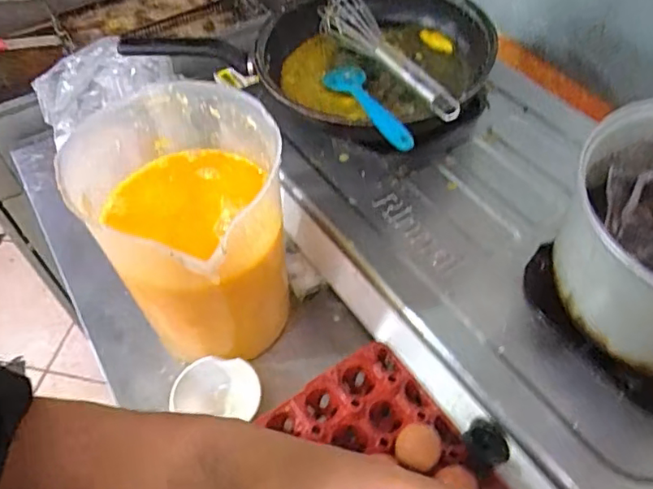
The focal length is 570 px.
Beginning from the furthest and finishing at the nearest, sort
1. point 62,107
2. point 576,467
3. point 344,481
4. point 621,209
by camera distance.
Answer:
1. point 62,107
2. point 621,209
3. point 576,467
4. point 344,481

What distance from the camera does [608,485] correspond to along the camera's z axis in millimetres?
472

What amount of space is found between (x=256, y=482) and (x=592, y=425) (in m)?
0.357

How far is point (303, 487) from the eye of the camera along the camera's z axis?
0.837 feet

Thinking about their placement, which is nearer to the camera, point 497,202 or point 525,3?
point 497,202

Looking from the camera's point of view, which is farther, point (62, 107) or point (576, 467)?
point (62, 107)

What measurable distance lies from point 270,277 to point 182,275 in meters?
0.134

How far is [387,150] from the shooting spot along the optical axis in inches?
27.72

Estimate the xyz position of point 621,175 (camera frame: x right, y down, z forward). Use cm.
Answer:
(28.8, -6.8, 55.4)

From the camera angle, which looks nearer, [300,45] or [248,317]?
[248,317]

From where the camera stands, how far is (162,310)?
589 mm

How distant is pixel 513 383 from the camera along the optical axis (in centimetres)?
52.5

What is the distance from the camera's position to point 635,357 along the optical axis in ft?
1.511

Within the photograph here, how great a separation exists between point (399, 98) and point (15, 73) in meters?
0.800

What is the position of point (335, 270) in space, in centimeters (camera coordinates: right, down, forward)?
(1.1, 3.2, 71.2)

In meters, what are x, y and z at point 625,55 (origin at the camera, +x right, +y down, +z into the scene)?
(0.421, -0.265, 0.799)

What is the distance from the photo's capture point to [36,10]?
3.667 ft

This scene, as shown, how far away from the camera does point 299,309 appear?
73.9 centimetres

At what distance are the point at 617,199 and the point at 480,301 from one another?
16.5 cm

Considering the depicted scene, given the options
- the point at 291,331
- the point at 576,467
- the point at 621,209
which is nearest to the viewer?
the point at 576,467

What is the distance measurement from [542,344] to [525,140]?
314 mm

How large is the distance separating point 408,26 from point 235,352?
0.493m

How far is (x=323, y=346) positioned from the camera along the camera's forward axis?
0.675 meters
